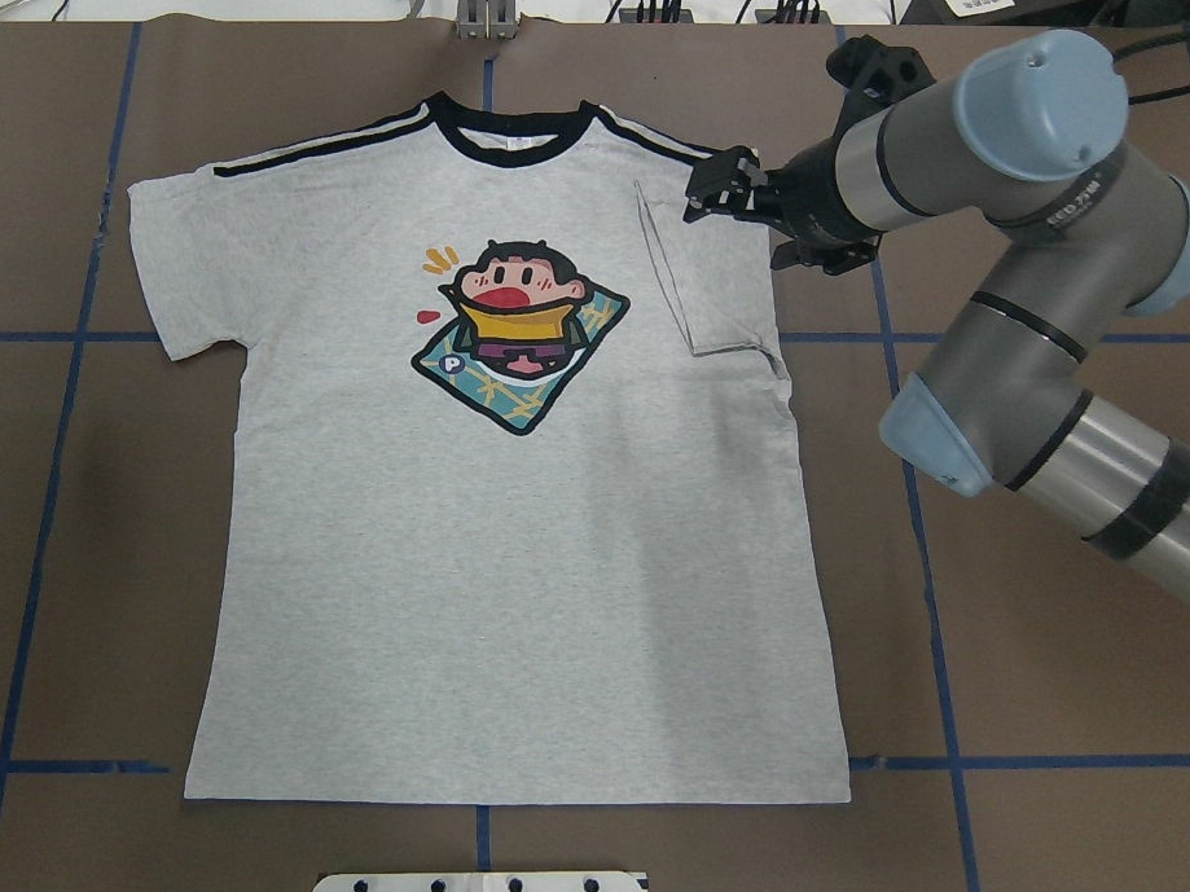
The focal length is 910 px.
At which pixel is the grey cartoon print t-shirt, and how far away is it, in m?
(508, 501), 0.833 m
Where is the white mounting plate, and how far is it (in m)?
(561, 891), 0.711 m
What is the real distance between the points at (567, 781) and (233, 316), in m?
0.537
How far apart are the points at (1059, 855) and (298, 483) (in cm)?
71.8
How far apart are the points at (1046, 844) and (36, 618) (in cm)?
87.4
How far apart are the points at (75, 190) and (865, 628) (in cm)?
89.5
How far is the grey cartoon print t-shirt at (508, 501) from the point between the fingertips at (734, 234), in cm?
30.8
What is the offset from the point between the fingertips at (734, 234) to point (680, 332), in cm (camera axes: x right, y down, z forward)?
-2.3, 6.7, 12.5
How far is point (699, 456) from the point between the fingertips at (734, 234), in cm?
20.7
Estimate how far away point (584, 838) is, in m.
0.737
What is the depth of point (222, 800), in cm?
74.3
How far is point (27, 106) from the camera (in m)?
0.990
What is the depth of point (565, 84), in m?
1.017
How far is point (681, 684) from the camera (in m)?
0.781
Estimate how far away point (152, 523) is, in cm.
82.6
